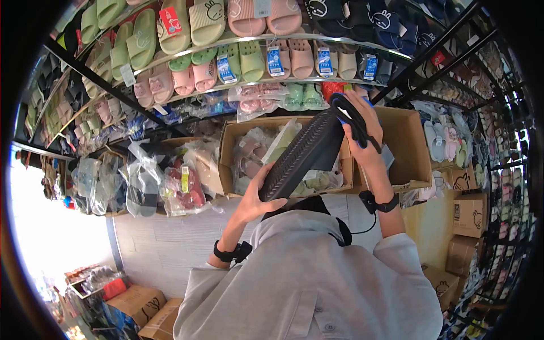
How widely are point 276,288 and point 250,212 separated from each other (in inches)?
6.61

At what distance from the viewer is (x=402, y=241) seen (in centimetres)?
33.3

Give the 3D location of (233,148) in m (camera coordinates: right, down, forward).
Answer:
(-0.271, -0.170, 1.099)

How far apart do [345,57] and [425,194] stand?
1.124m

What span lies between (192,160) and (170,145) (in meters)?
0.309

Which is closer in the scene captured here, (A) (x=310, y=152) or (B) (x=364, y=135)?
(B) (x=364, y=135)

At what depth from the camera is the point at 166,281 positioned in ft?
4.583

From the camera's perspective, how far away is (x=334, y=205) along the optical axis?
1669 mm

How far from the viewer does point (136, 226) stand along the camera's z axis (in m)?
1.507

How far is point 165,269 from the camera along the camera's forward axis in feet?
4.715

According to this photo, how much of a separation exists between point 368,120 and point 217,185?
85.5cm

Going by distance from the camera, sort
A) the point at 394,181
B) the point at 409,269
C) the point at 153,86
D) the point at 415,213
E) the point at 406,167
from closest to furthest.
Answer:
1. the point at 409,269
2. the point at 153,86
3. the point at 406,167
4. the point at 394,181
5. the point at 415,213

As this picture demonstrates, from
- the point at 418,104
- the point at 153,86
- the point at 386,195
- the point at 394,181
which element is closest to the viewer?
the point at 386,195

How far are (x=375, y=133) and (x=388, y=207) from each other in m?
0.188

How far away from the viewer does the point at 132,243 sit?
1490mm

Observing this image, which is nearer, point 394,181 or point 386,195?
point 386,195

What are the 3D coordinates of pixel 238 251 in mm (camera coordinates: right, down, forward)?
(-97, 204, 422)

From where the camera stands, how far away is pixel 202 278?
308mm

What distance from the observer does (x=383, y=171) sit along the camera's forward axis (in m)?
0.320

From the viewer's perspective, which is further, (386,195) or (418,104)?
(418,104)

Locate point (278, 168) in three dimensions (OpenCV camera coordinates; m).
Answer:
(0.005, -0.014, 0.389)

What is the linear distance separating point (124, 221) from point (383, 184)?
2.476 metres

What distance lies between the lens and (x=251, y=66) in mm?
614
